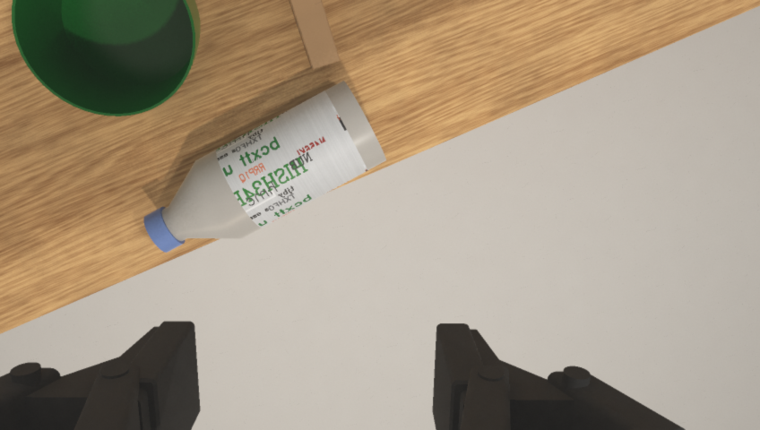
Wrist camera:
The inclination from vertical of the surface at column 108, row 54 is 90 deg.
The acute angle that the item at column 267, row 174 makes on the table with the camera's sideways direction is 26 deg.
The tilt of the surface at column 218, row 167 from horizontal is 55 deg.
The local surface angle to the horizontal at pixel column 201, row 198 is 41 deg.
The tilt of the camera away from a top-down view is 26 deg.
